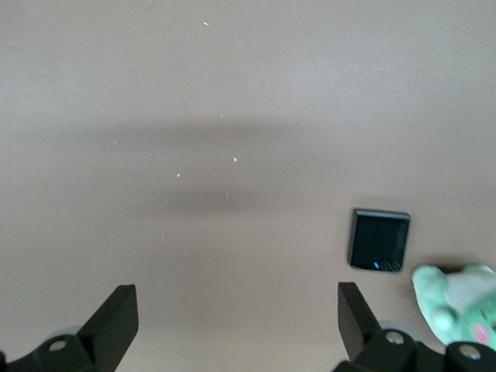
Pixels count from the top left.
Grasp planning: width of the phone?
Approx. 2.9 inches

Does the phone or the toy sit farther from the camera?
The phone

